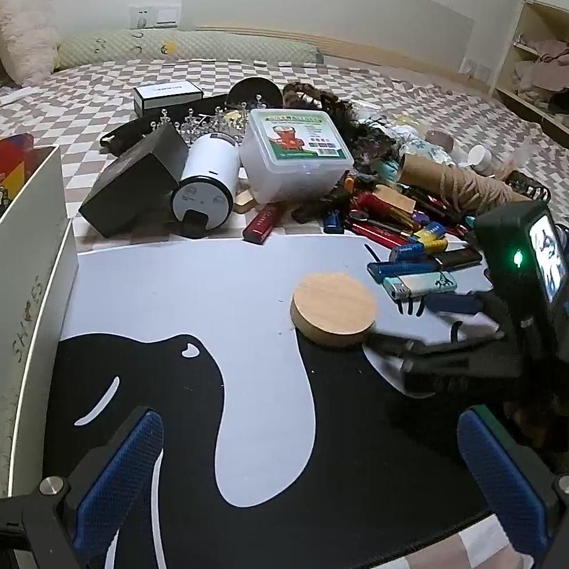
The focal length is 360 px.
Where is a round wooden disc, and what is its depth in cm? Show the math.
Pixel: (334, 309)
Endpoints: (290, 309), (376, 309)
Size in pixels = 376 - 290 = 86 px
Real size ≈ 6.8 cm
Distance = focal length · real size / size in pixels = 360 · 6.8 / 86 = 28.5 cm
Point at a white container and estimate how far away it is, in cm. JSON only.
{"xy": [296, 156], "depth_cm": 32.8}
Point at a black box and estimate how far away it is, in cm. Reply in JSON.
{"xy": [142, 179], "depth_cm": 27.9}
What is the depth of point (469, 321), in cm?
31.1
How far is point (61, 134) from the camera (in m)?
0.453
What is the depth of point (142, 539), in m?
0.145
